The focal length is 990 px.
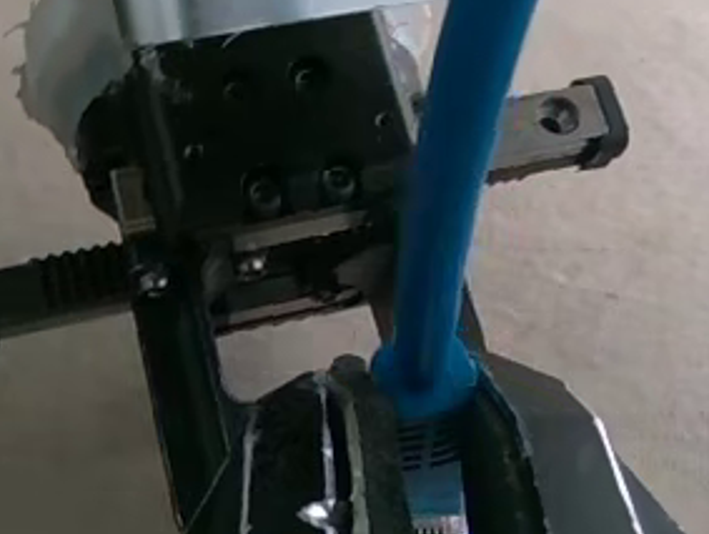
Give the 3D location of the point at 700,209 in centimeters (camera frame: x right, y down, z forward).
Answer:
(8.1, -1.3, 23.7)

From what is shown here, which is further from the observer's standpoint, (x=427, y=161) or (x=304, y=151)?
(x=304, y=151)

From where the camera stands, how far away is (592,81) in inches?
6.56

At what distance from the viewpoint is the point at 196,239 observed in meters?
0.133

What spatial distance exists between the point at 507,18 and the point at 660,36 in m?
0.228

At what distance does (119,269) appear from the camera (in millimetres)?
148

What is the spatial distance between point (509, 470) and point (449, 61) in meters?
0.030

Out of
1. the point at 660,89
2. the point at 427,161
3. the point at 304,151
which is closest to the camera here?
the point at 427,161

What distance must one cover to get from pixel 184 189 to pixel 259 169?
0.010 metres

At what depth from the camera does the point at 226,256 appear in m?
0.141

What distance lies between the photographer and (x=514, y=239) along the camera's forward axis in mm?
235

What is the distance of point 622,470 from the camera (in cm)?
7.3

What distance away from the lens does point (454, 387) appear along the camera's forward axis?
3.37 inches

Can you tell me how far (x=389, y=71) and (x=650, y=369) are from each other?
0.106 meters

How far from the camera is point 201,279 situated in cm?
13.9

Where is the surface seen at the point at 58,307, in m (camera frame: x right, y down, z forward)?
(-0.045, 0.006, 0.148)

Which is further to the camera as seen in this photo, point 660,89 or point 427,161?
point 660,89

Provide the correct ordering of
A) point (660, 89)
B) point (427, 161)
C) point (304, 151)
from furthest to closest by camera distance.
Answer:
point (660, 89) → point (304, 151) → point (427, 161)

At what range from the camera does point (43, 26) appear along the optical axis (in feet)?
0.466

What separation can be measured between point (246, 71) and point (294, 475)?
73mm

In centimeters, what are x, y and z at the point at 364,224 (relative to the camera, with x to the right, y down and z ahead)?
(0.1, -0.6, 14.2)

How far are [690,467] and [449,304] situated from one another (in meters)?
0.136
